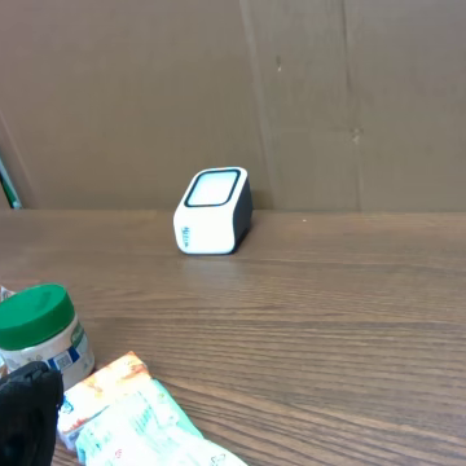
In this picture, the jar lid is left of the gripper or right? Tell me briefly. For the jar lid, it's left.
Please report the distance between the lens and the jar lid. Tell me briefly. It's 0.344 metres away.
